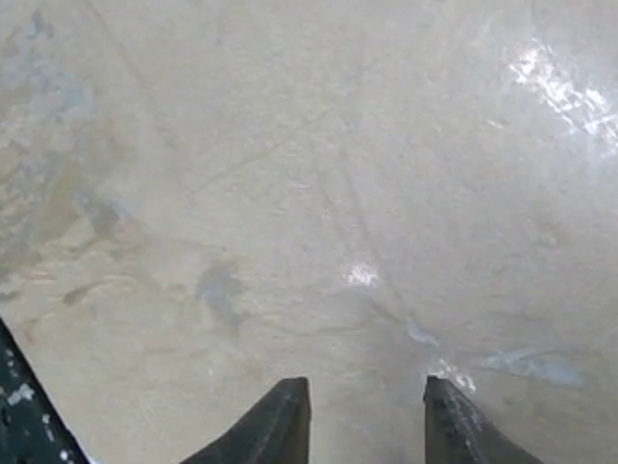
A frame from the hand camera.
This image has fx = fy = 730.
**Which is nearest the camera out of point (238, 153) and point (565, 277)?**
Point (565, 277).

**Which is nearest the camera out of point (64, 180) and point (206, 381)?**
Point (206, 381).

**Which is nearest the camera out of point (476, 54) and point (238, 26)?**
Point (476, 54).

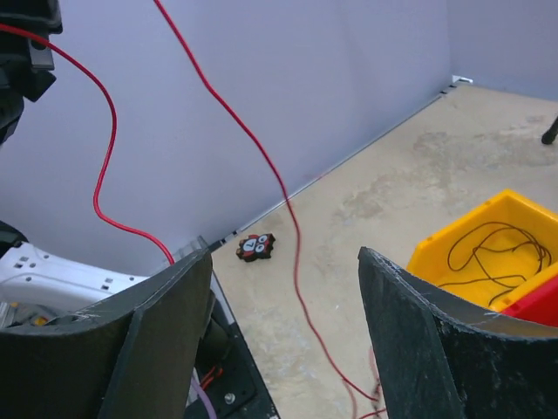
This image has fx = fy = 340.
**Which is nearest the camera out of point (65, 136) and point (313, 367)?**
Point (313, 367).

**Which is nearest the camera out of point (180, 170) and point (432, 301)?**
Point (432, 301).

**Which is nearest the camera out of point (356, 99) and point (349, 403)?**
Point (349, 403).

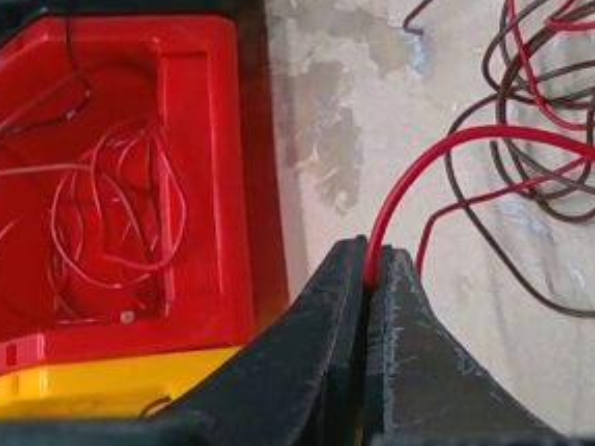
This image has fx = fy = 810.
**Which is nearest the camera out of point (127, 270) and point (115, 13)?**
Point (115, 13).

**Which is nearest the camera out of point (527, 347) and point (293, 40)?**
Point (527, 347).

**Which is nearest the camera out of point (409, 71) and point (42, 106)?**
Point (409, 71).

